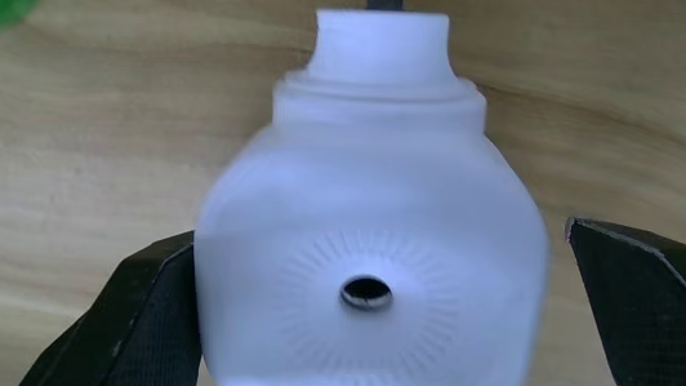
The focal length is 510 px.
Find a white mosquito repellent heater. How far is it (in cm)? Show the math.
Position in the image: (373, 247)
Endpoints: (268, 126), (544, 286)
Size in pixels = sqrt((544 - 268)^2 + (286 - 126)^2) = 319 px
Real size ≈ 5.2 cm
Depth = focal length * real size / size in pixels = 510 * 5.2 / 319 = 8.3 cm
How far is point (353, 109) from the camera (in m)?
0.08
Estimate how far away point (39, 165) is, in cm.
12.1
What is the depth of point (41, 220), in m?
0.13
